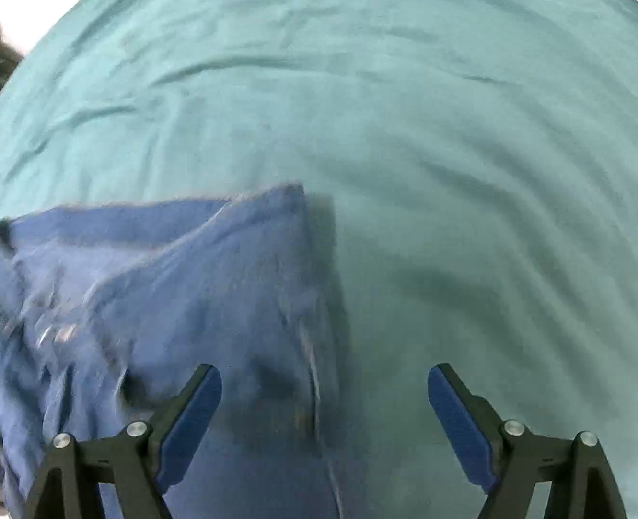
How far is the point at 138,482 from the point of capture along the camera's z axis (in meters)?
0.045

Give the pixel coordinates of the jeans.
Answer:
(156, 292)

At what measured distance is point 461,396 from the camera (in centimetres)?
8.2

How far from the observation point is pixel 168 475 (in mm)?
57

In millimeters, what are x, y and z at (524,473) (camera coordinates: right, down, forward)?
(50, 52, 44)

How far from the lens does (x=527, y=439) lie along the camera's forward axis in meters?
0.056

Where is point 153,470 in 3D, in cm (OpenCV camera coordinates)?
(-4.4, 5.5, 5.4)

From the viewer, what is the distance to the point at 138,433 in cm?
6.4

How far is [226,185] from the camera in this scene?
7.60 inches

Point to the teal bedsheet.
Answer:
[468, 162]

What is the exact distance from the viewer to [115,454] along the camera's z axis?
53 millimetres

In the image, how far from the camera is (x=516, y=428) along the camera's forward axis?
0.061 meters
